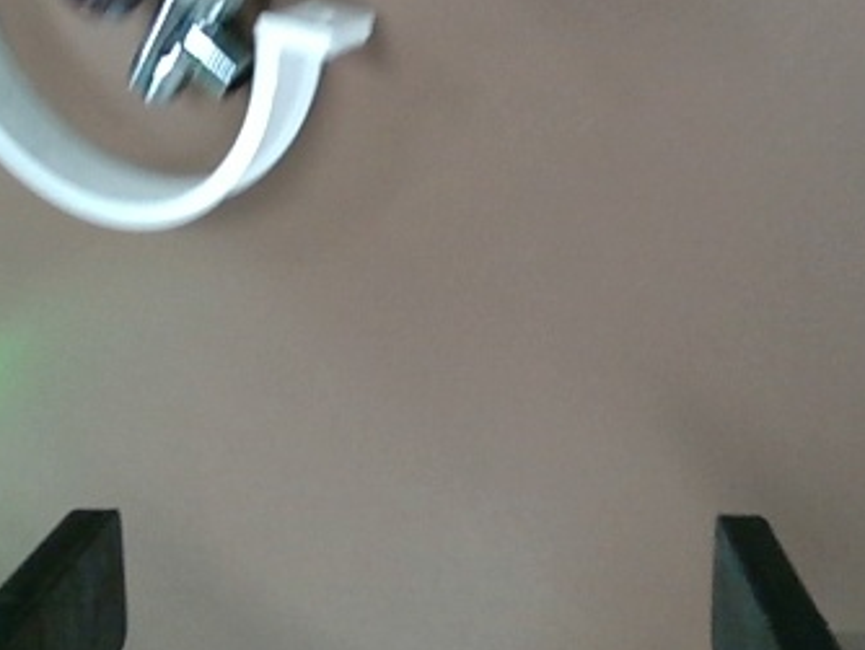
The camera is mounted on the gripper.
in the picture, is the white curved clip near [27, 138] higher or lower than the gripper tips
higher

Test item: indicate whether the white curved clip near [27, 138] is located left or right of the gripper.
left

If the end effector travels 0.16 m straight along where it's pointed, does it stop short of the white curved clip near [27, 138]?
yep

